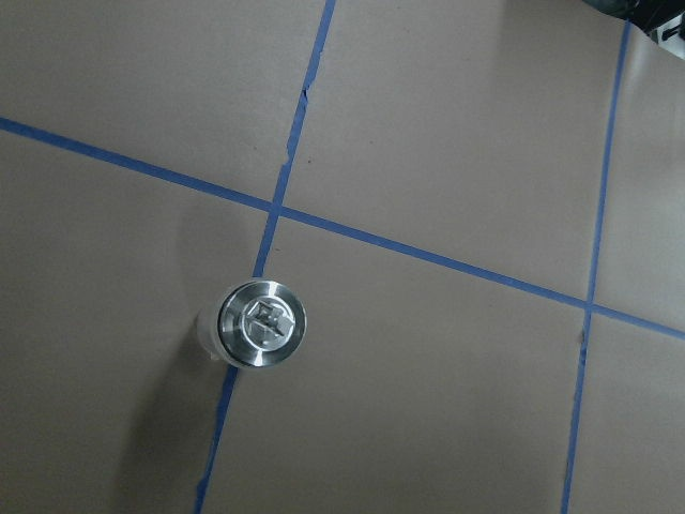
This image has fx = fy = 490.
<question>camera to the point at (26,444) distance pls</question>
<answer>384 mm</answer>
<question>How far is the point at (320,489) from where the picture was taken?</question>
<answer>462 mm</answer>
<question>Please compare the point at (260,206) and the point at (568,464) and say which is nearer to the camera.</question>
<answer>The point at (260,206)</answer>
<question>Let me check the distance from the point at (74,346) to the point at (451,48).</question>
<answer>497 mm</answer>
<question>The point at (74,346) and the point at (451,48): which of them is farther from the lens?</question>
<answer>The point at (451,48)</answer>
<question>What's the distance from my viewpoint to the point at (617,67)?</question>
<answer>671 mm</answer>
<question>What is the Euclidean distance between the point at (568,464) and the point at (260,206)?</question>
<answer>453 mm</answer>
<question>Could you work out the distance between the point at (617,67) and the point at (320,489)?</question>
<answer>650 mm</answer>
